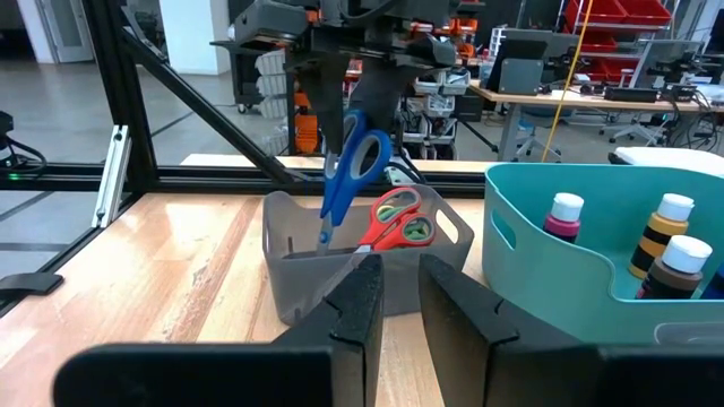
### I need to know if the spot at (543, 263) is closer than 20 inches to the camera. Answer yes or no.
yes

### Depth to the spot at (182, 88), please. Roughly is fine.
~20 inches

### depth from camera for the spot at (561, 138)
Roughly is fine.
~152 inches

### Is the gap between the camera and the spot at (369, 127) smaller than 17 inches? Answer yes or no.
yes

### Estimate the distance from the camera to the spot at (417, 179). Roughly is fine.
~24 inches

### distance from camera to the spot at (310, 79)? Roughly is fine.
~11 inches

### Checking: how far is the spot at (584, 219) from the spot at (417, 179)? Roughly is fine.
~10 inches

